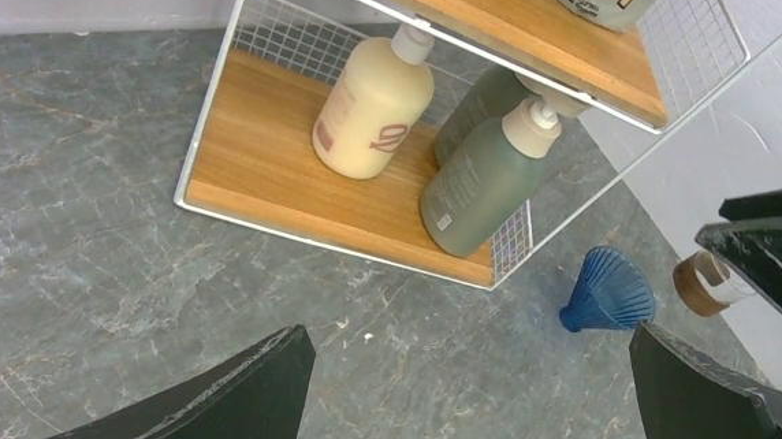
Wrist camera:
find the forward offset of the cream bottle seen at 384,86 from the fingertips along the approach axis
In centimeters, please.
33.8 cm from the fingertips.
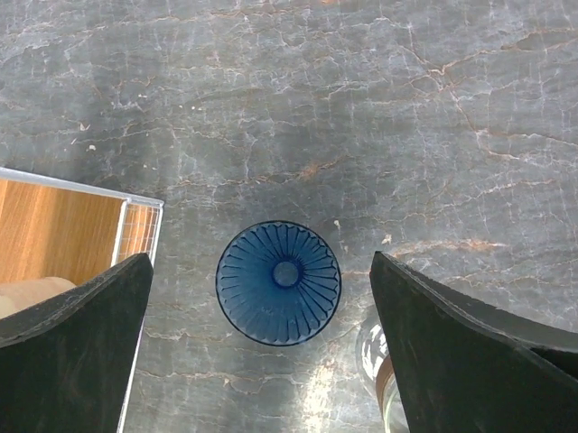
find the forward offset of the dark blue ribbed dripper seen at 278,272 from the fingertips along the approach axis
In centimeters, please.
10.8 cm from the fingertips.
